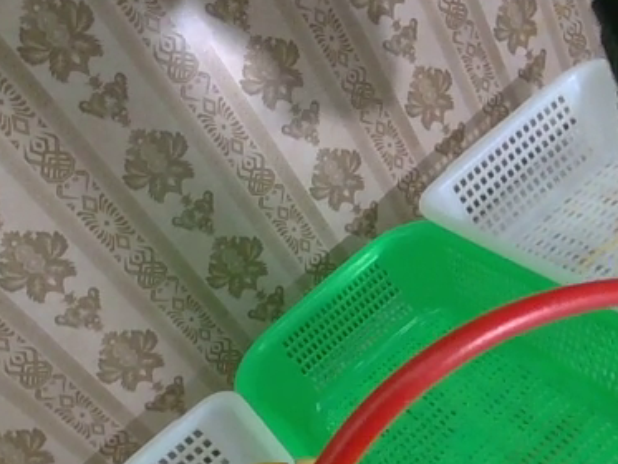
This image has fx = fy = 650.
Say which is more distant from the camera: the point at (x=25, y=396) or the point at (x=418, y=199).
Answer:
The point at (x=418, y=199) is deeper.
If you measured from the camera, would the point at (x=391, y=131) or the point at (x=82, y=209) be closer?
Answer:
The point at (x=82, y=209).
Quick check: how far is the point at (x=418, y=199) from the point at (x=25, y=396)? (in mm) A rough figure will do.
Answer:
Roughly 465 millimeters in a straight line.
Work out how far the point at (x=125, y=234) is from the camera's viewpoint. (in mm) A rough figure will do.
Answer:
It's about 593 millimeters away.
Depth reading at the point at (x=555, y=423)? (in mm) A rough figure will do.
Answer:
524 millimeters.
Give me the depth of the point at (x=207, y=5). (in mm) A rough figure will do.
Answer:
Roughly 577 millimeters from the viewpoint.
